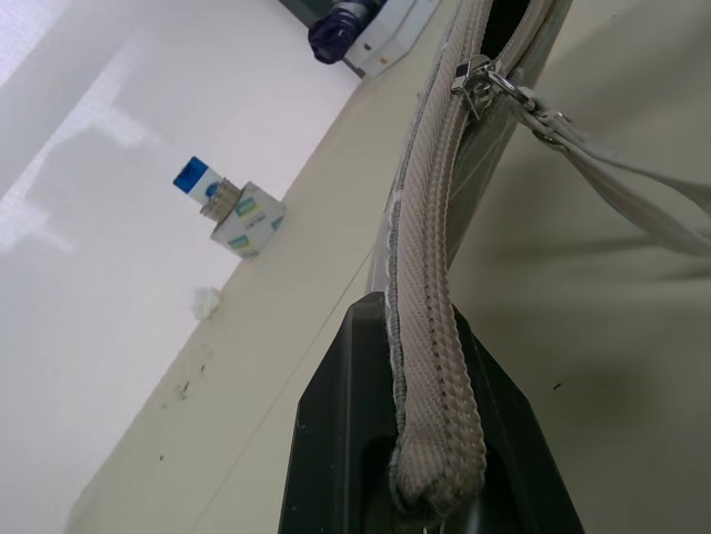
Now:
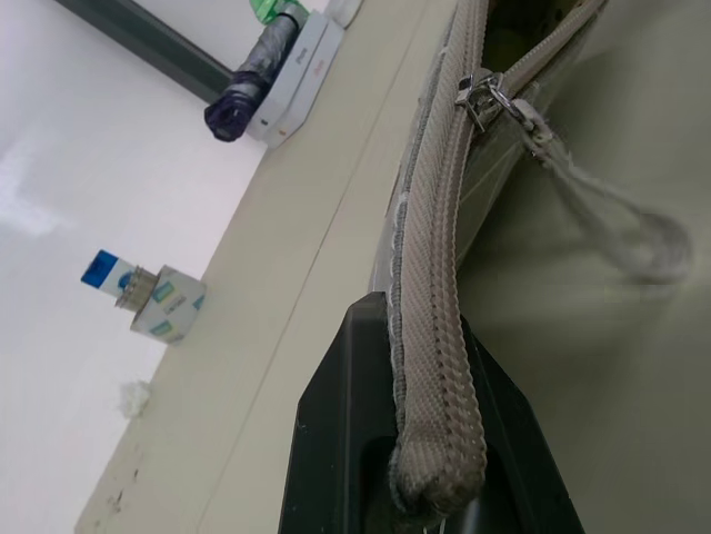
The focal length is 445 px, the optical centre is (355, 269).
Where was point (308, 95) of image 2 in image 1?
[418, 22]
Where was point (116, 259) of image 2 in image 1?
[206, 168]
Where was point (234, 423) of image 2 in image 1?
[301, 340]
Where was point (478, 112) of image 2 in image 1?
on the gripper
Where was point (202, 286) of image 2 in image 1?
[282, 208]
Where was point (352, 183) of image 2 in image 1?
hidden
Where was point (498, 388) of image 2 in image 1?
on the gripper
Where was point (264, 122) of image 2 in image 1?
[368, 47]
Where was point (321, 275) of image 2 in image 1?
hidden
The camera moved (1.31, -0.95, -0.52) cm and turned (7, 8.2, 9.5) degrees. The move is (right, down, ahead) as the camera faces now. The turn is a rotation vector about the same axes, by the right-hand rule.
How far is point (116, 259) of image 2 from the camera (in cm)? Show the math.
Match in image 1: (206, 168)
Lens distortion: small
Corrected for the turn = (206, 168) rotated by (-7, -8.2, -9.5) degrees = (123, 252)
Parallax in x = 123 − 116 = 7 px, too small to triangulate
Depth ≈ 54.7 cm
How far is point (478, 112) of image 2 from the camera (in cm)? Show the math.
Match in image 1: it moves with the camera, so can't triangulate
Depth ≈ 8.0 cm
